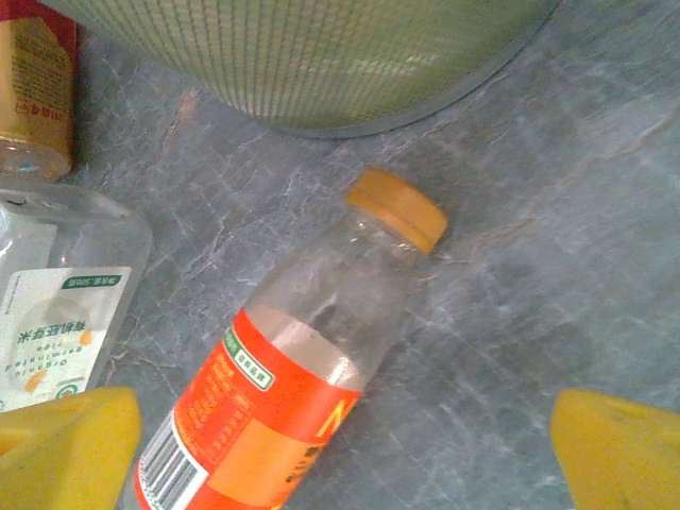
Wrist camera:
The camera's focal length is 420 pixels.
Of the spot at (327, 83) and the spot at (499, 343), the more remote from the camera is the spot at (499, 343).
Of the spot at (176, 96) and the spot at (559, 330), nearest the camera position is the spot at (559, 330).
Comparing the spot at (50, 123) and the spot at (500, 308), the more distant object is the spot at (50, 123).
The distance between the lens and the spot at (209, 173) is 22.7 cm.
A string stretched from the spot at (500, 308) to the spot at (176, 96) would measure 20.9 cm.
The vector from the spot at (559, 330) to the spot at (209, 173) has a length of 18.6 cm.
The Euclidean distance from the spot at (499, 343) to the spot at (50, 123) measures 26.4 cm.
